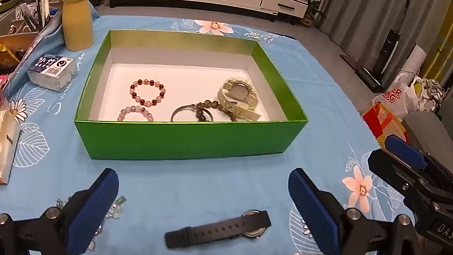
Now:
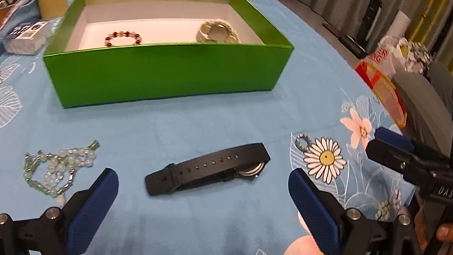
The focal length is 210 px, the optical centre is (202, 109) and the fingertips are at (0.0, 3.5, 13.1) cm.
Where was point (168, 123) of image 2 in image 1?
[188, 184]
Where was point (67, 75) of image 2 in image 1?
[97, 138]
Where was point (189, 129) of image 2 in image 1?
[205, 191]
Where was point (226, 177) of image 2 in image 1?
[232, 237]
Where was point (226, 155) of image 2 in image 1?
[234, 223]
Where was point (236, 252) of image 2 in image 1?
out of view
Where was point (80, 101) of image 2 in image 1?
[108, 155]
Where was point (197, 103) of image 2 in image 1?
[215, 165]
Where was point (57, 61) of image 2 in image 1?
[89, 128]
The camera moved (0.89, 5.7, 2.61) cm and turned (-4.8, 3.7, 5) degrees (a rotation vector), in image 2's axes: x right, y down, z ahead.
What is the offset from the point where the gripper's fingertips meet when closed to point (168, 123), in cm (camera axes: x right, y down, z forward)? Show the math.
Match in image 1: (188, 184)
Lens distortion: too large to triangulate
Estimated depth ≈ 21.8 cm
Right of the camera = (x - centre x) * depth / focal length = (168 - 202) * 21.8 / 210 = -3.5 cm
Down from the camera = (y - centre y) * depth / focal length = (123 - 109) * 21.8 / 210 = 1.5 cm
From the fingertips = (right, down, depth) - fingertips = (-3.5, 1.5, 21.8) - (0.0, 3.5, 13.1) = (-3.5, -2.0, 8.7) cm
Between the fingers? no
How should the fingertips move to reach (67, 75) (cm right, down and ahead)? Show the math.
Match in image 1: (97, 138)
Lens distortion: too large to triangulate
Estimated depth ≈ 17.2 cm
Right of the camera ≈ -13.2 cm
Down from the camera ≈ -3.3 cm
From the fingertips = (right, down, depth) - fingertips = (-13.2, -3.3, 17.2) - (0.0, 3.5, 13.1) = (-13.2, -6.8, 4.1) cm
Between the fingers? no
